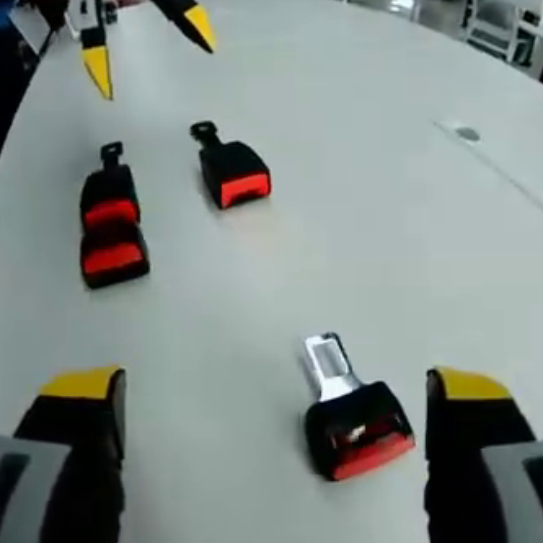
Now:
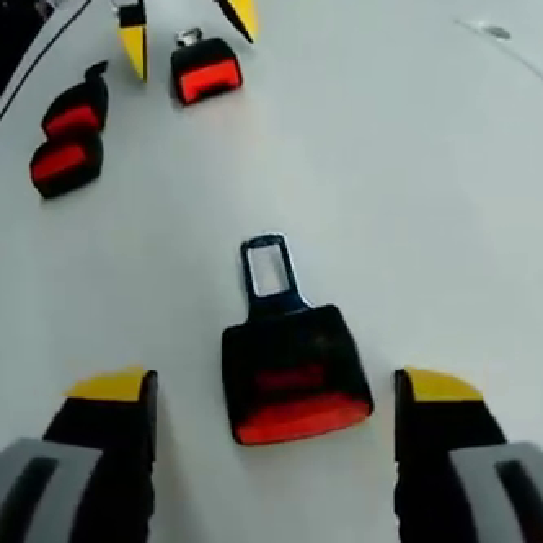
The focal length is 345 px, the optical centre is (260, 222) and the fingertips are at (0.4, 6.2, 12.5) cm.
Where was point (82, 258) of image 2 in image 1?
[150, 351]
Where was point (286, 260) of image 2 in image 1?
[342, 350]
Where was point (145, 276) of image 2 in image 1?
[218, 368]
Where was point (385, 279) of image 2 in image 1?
[407, 359]
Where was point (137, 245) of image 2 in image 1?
[204, 341]
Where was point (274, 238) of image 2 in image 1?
[330, 335]
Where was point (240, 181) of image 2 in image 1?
[285, 286]
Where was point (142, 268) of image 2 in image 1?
[214, 361]
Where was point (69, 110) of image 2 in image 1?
[107, 200]
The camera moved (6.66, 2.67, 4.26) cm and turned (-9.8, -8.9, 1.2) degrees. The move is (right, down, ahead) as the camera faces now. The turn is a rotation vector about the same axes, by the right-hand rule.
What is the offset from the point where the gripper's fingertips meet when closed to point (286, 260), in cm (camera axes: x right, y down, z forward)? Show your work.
Same point in image 1: (342, 350)
Lens distortion: small
With the camera's turn undone = (342, 350) rotated by (9.8, 8.9, -1.2) degrees = (398, 289)
Parallax in x = 398 - 286 = 112 px
Pixels from centre = 398 - 260 = 138 px
Depth = (focal length * move right - pixels from centre * move ahead) / parallax = (345 * 6.66 - 138 * 4.26) / 112 = (2297.7 - 587.88) / 112 = 1709.82 / 112 = 15.3 cm
Right of the camera = (x - centre x) * depth / focal length = (286 - 260) * 15.3 / 345 = 1.2 cm
Down from the camera = (y - centre y) * depth / focal length = (260 - 222) * 15.3 / 345 = 1.7 cm
From the fingertips = (right, down, depth) - fingertips = (1.2, 1.7, 15.3) - (0.4, 6.2, 12.5) = (0.8, -4.5, 2.8) cm
Between the fingers? no
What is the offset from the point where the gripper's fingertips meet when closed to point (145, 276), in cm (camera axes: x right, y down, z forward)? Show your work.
Same point in image 1: (218, 368)
Lens distortion: small
With the camera's turn undone = (218, 368) rotated by (9.8, 8.9, -1.2) degrees = (275, 302)
Parallax in x = 275 - 145 = 130 px
Pixels from centre = 275 - 260 = 15 px
Depth = (focal length * move right - pixels from centre * move ahead) / parallax = (345 * 6.66 - 15 * 4.26) / 130 = (2297.7 - 63.9) / 130 = 2233.8 / 130 = 17.2 cm
Right of the camera ~ -6.0 cm
Down from the camera ~ 2.8 cm
From the fingertips = (right, down, depth) - fingertips = (-6.0, 2.8, 17.2) - (0.4, 6.2, 12.5) = (-6.4, -3.4, 4.7) cm
Between the fingers? no
